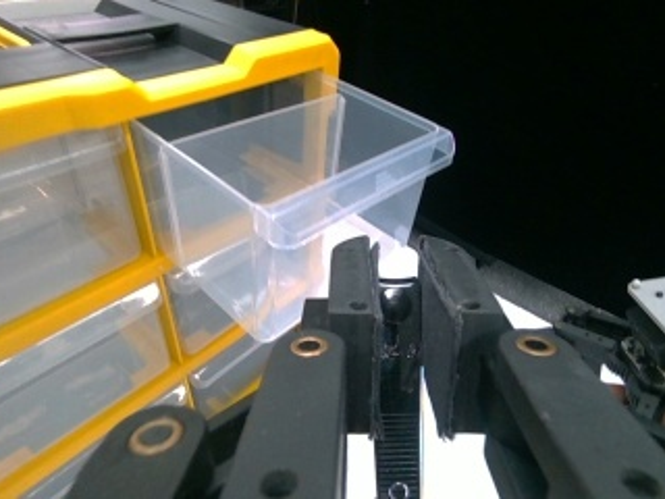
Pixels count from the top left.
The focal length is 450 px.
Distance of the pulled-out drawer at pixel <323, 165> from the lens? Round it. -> It's roughly 28 centimeters from the lens.
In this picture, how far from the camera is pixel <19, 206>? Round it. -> It's roughly 19 centimeters from the lens.
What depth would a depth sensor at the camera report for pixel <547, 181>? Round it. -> That's 125 centimeters.
